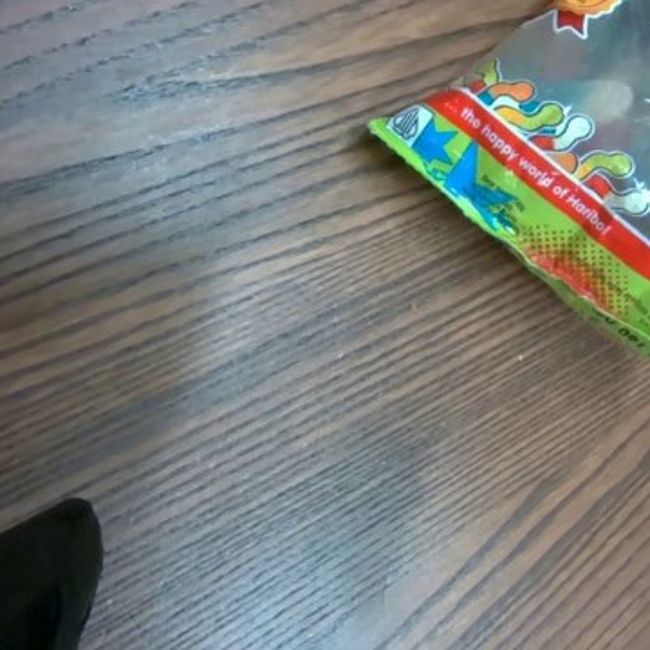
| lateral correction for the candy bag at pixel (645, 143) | Right. |
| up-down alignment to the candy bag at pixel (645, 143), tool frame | Up by 4.7 cm. |
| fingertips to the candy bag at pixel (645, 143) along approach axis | 9.4 cm. |
